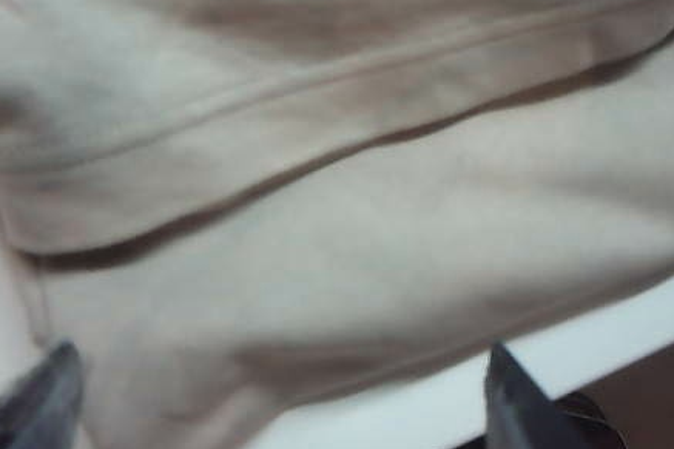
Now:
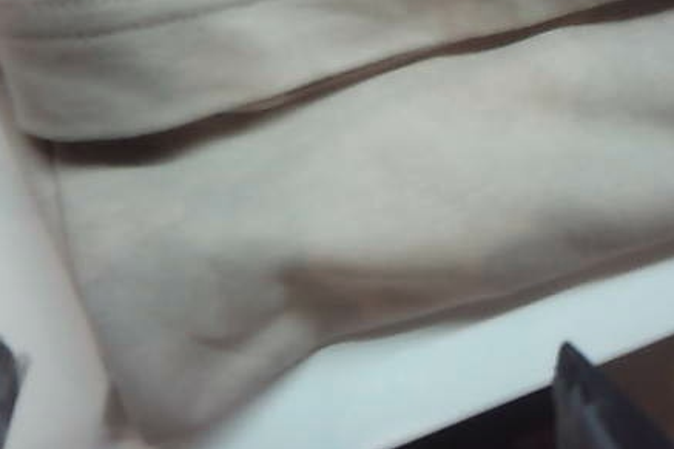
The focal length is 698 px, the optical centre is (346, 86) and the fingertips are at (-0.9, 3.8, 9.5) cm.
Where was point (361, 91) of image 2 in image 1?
[307, 183]
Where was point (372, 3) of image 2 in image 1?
[310, 110]
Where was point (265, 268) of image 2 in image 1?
[222, 352]
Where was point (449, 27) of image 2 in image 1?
[380, 122]
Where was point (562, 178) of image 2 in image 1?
[483, 248]
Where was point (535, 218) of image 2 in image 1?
[459, 287]
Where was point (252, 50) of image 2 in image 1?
[205, 162]
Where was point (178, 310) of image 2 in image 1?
[147, 392]
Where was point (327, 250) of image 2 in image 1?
[275, 332]
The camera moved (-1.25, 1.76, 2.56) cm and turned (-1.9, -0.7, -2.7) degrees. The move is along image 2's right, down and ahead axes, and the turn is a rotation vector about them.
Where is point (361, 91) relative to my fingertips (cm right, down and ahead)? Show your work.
In image 1: (307, 183)
Lens distortion: small
Without the rotation = (307, 183) rotated by (1.9, 0.7, 2.7) degrees = (312, 158)
Shift in y = 158 - 91 = 67 px
Pixels from centre = 158 - 86 = 72 px
Depth = (focal length * move down - pixels from centre * move ahead) / shift = (698 * 1.76 - 72 * 2.56) / 67 = (1228.48 - 184.32) / 67 = 1044.16 / 67 = 15.6 cm
Right of the camera = (x - centre x) * depth / focal length = (361 - 346) * 15.6 / 698 = 0.3 cm
Down from the camera = (y - centre y) * depth / focal length = (91 - 86) * 15.6 / 698 = 0.1 cm
Offset = (right, down, depth) - fingertips = (0.3, 0.1, 15.6) - (-0.9, 3.8, 9.5) = (1.2, -3.7, 6.1) cm
Would closing now pinch that exact spot? no
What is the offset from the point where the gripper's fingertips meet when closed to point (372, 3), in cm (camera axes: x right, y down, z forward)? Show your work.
In image 1: (310, 110)
Lens distortion: small
Without the rotation = (310, 110) rotated by (1.9, 0.7, 2.7) degrees = (318, 85)
Shift in y = 85 - 3 = 82 px
Pixels from centre = 85 - 86 = -1 px
Depth = (focal length * move down - pixels from centre * move ahead) / shift = (698 * 1.76 - (-1) * 2.56) / 82 = (1228.48 - (-2.56)) / 82 = 1231.04 / 82 = 15.0 cm
Right of the camera = (x - centre x) * depth / focal length = (372 - 346) * 15.0 / 698 = 0.6 cm
Down from the camera = (y - centre y) * depth / focal length = (3 - 86) * 15.0 / 698 = -1.8 cm
Offset = (right, down, depth) - fingertips = (0.6, -1.8, 15.0) - (-0.9, 3.8, 9.5) = (1.5, -5.6, 5.5) cm
Would closing now pinch that exact spot? no
